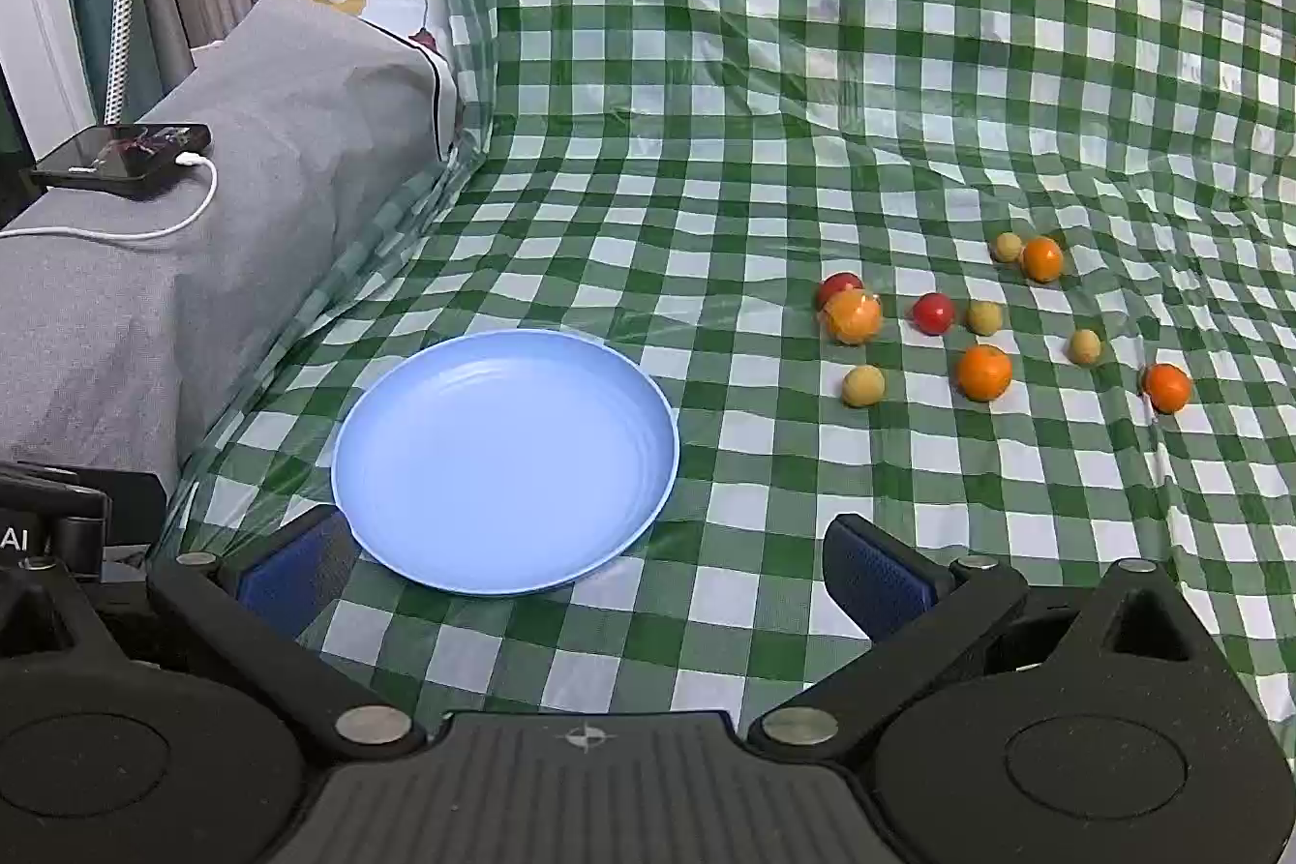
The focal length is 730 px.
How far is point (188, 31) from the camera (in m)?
0.837
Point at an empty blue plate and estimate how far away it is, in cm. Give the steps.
Location: (362, 472)
Edge pixels: (332, 462), (678, 462)
Apparent size = 678 - 332 = 346 px
True size ≈ 19.7 cm
Distance = focal length × true size / apparent size = 730 × 19.7 / 346 = 41.6 cm
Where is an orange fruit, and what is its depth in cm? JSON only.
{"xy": [983, 372], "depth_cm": 42.3}
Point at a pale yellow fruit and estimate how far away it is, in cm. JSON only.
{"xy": [862, 387], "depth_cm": 43.3}
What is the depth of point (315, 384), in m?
0.459
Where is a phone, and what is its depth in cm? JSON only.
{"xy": [122, 160], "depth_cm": 40.4}
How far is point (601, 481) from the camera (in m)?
0.400
